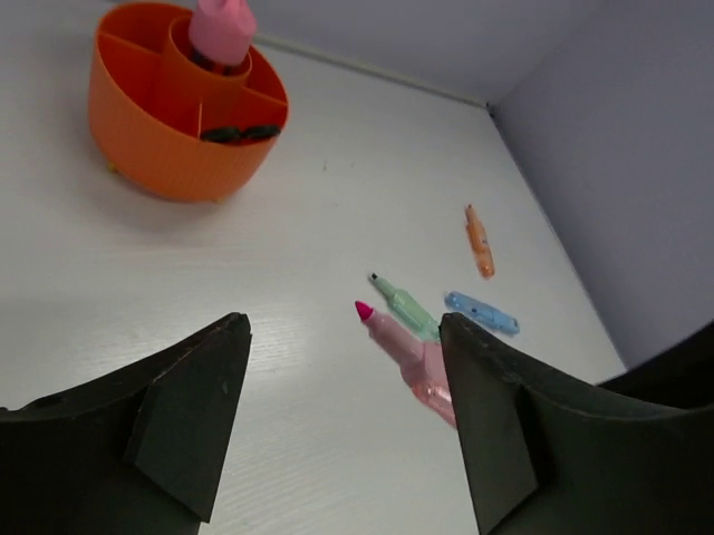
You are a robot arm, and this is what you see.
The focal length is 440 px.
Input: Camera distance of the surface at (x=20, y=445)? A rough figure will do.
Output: The surface at (x=20, y=445) sits about 5cm away.
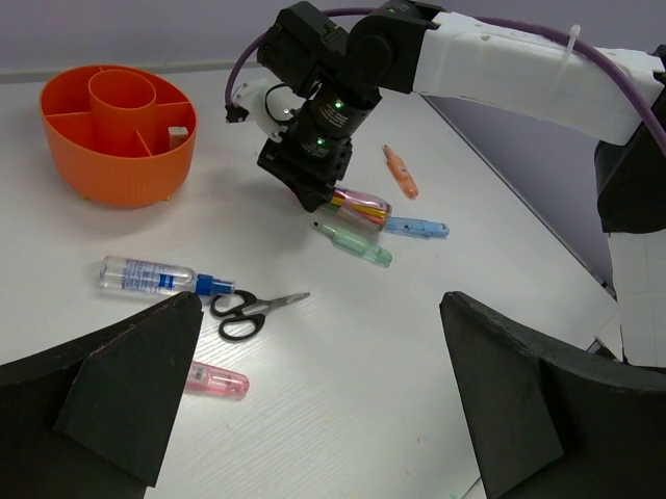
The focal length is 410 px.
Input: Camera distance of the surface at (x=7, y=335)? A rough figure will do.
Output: The surface at (x=7, y=335) sits about 35cm away.
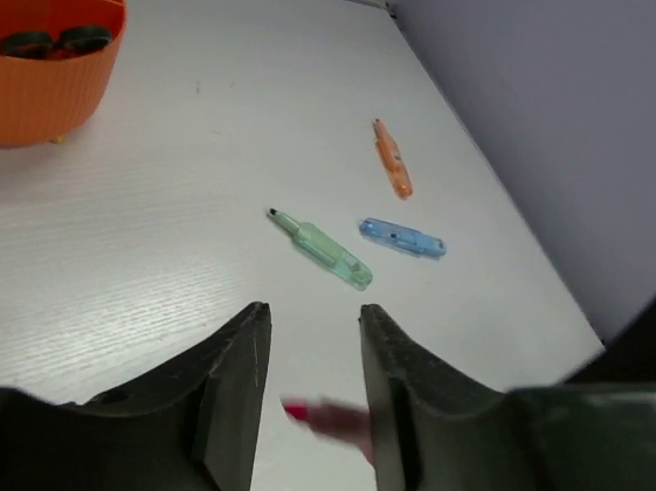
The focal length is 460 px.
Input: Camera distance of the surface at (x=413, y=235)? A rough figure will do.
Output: The surface at (x=413, y=235) sits about 51cm away.
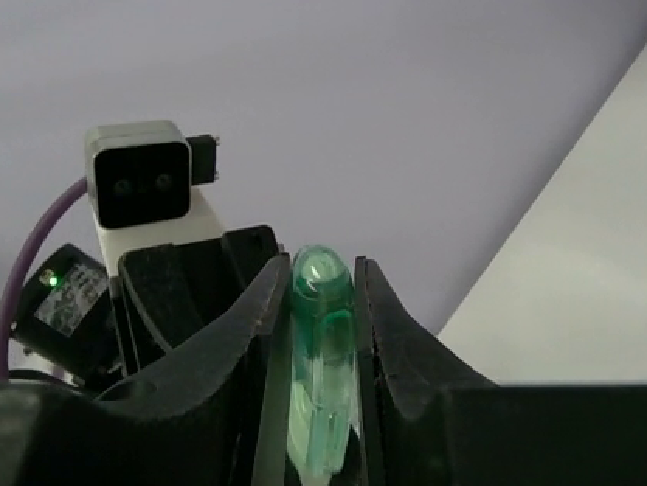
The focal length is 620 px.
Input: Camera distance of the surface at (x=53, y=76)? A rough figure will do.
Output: The surface at (x=53, y=76) sits about 67cm away.
